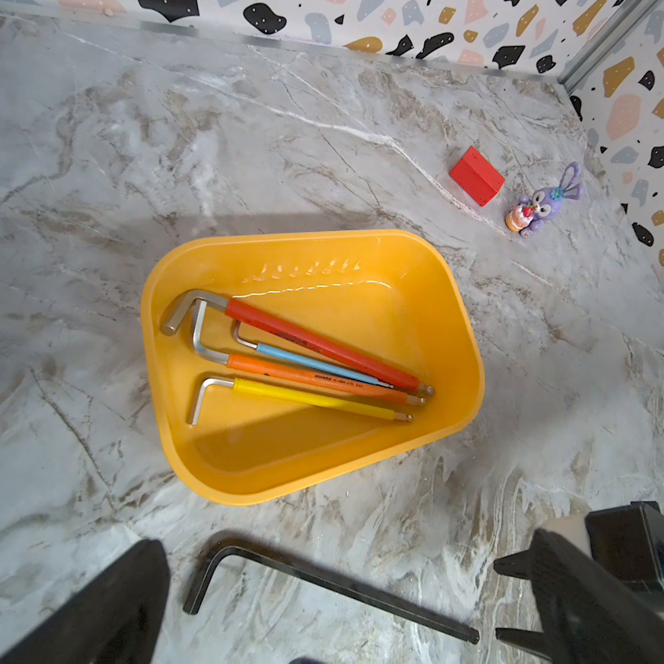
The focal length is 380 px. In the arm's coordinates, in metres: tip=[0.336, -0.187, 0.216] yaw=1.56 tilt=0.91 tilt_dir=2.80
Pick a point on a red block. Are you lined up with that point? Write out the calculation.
Red block: at (476, 176)
Spot straight below the gripper: (238, 521)
Gap right in the image ~ 0.229 m
Gap up in the image ~ 0.343 m
Image right, in the arm's axes = (cos(yaw), sin(yaw)) = (cos(1.56), sin(1.56)) = (0.011, 1.000)
Image up, in the arm's axes = (-sin(yaw), cos(yaw)) = (-1.000, 0.011)
Move = gap right * image right + gap up * image up = 0.229 * (0.011, 1.000) + 0.343 * (-1.000, 0.011) = (-0.340, 0.233) m
Goal = tip + move = (0.336, -0.187) + (-0.340, 0.233) = (-0.004, 0.046) m
Distance to move = sqrt((-0.340)**2 + 0.233**2) = 0.412 m
Lined up (within 0.02 m)? 0.412 >= 0.02, so no
